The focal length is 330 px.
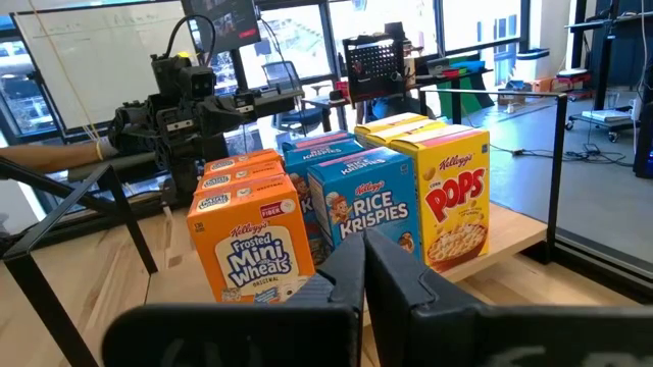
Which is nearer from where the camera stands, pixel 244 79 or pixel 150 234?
pixel 150 234

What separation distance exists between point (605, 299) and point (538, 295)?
5.8 cm

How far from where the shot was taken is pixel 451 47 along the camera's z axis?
14.897ft

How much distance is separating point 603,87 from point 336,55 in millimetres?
2778

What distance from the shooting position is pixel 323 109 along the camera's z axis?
112.60 inches

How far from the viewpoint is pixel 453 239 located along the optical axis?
0.293 meters

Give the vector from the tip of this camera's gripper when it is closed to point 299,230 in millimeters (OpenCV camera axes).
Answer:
(-33, 14, 121)

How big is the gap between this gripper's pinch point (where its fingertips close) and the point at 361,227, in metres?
0.139

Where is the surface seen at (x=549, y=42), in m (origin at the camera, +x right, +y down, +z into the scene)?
(3.146, -2.060, 4.765)

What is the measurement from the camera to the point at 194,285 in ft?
1.161

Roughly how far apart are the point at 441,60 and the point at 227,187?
3227mm

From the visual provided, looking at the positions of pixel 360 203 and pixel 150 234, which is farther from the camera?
pixel 150 234

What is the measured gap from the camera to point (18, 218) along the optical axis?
9.724 feet

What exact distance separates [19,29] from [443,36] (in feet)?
14.315

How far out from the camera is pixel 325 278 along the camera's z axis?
70mm

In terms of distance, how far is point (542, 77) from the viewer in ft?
15.979

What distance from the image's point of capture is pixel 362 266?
7.8 cm

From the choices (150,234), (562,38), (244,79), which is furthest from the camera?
(562,38)

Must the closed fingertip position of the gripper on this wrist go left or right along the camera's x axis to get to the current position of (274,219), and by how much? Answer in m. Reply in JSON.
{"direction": "left", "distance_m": 0.049}

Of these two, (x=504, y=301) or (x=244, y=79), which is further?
(x=244, y=79)

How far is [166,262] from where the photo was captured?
1.641 feet

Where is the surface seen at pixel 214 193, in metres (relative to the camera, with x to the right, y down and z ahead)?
(-0.085, 0.007, 0.240)

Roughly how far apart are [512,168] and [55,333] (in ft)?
10.274

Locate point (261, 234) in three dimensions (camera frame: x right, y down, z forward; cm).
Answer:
(-4.7, 3.4, 22.2)

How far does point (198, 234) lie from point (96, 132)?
3488 millimetres

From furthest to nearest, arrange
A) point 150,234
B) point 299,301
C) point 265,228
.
1. point 150,234
2. point 265,228
3. point 299,301

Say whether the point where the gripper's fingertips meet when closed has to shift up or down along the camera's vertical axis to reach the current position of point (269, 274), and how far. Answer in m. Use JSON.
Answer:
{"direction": "down", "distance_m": 0.045}
